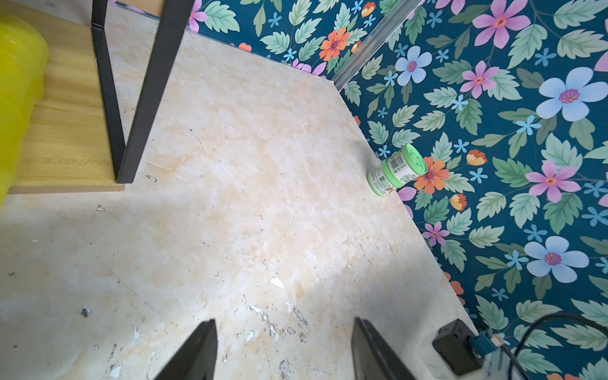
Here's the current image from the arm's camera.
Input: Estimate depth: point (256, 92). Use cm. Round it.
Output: around 45 centimetres
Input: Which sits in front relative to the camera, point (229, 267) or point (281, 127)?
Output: point (229, 267)
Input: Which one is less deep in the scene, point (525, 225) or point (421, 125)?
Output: point (525, 225)
